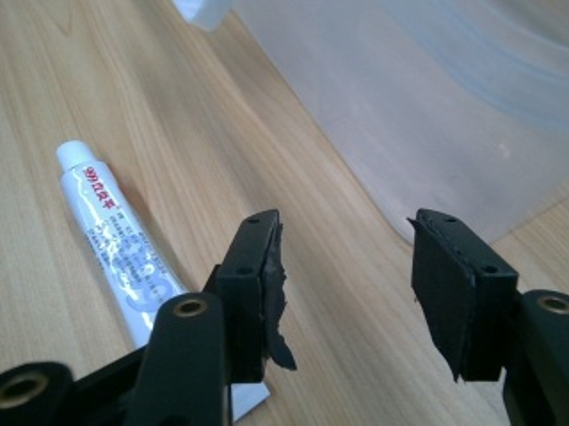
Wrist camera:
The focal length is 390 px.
Give me the depth of the surface at 79,247. Measure in cm.
17.0 centimetres

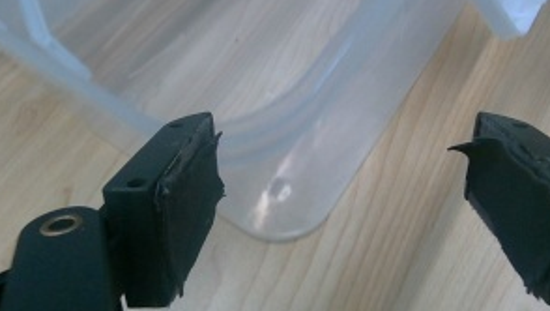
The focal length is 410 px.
Give me the depth of the surface at 171,53. Measure in cm.
27.7 centimetres

